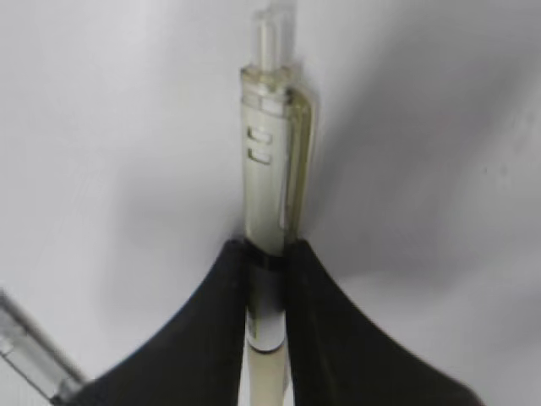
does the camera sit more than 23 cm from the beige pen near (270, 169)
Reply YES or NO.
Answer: NO
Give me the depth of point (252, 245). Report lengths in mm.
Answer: 111 mm
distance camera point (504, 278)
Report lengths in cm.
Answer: 12.0 cm
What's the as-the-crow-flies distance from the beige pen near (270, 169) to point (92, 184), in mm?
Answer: 46 mm
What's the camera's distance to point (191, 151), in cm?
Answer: 10.0 cm
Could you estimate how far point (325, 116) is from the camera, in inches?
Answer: 3.7 in
